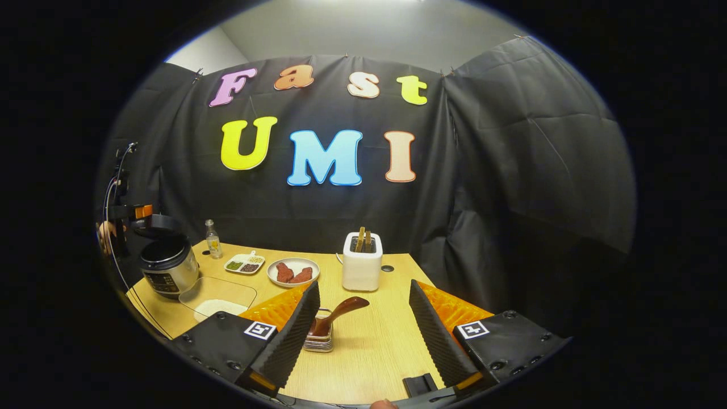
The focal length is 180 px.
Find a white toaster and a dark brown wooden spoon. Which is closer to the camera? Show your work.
White toaster: pixel (362, 263), depth ≈ 49.9 cm
Dark brown wooden spoon: pixel (321, 328), depth ≈ 24.8 cm
Comparison: 24.8 < 49.9
Closer to the camera: dark brown wooden spoon
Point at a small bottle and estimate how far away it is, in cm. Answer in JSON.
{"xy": [213, 239], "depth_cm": 57.4}
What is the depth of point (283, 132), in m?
0.771
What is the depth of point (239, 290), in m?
0.435
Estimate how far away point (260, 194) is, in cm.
79.8
